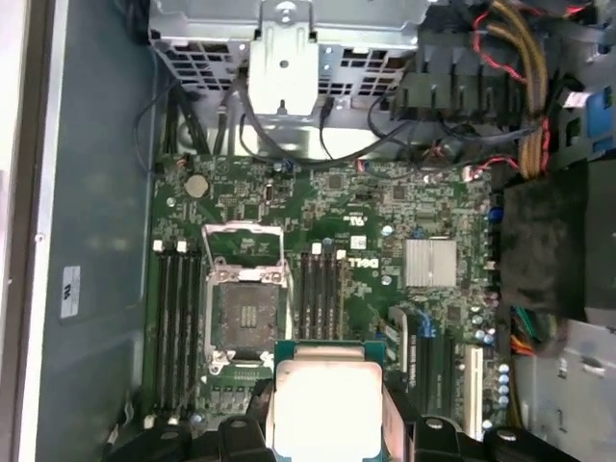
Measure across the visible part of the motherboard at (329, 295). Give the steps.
Real size: about 30.7 cm
Edge pixels: (148, 289), (497, 301)
Apparent size = sqrt((497 - 148)^2 + (301 - 289)^2) = 349 px
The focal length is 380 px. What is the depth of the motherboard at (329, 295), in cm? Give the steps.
Distance = focal length * real size / apparent size = 380 * 30.7 / 349 = 33.4 cm
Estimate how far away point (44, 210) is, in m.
0.190
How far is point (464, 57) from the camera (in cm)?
27.1
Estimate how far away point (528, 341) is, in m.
0.304
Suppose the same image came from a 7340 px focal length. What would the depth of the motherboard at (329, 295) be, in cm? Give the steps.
Distance = focal length * real size / apparent size = 7340 * 30.7 / 349 = 645.7 cm
